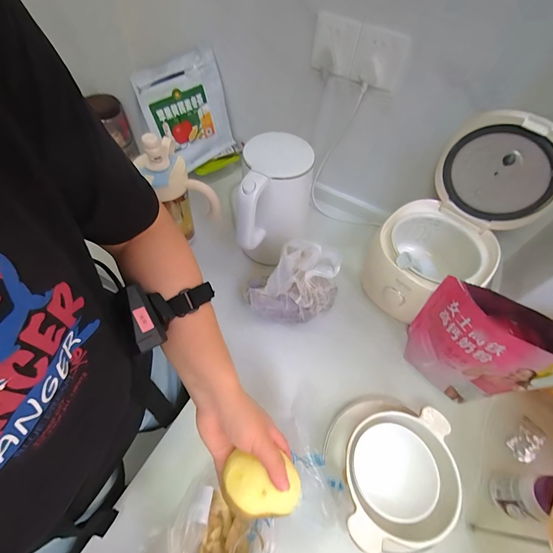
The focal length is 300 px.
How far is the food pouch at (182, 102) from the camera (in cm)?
74.7
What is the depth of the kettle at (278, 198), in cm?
62.5
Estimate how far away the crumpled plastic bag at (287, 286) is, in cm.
56.2
